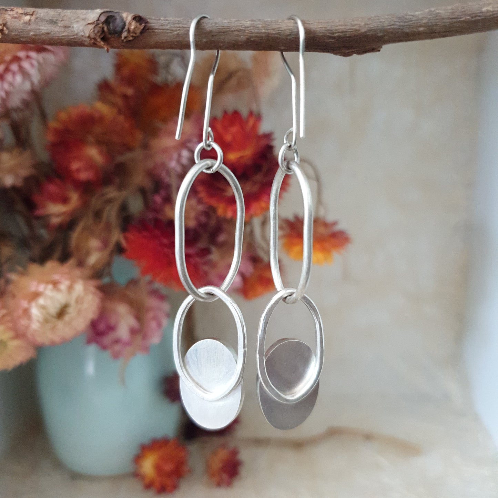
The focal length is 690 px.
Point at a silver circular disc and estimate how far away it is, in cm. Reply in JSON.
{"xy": [287, 382], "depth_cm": 11.4}
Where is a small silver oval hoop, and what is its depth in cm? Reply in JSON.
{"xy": [305, 231], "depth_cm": 10.6}
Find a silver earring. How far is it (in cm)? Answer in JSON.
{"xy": [209, 355], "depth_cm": 11.4}
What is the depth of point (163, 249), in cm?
14.4
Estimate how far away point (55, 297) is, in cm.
14.0
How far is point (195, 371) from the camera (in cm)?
11.6
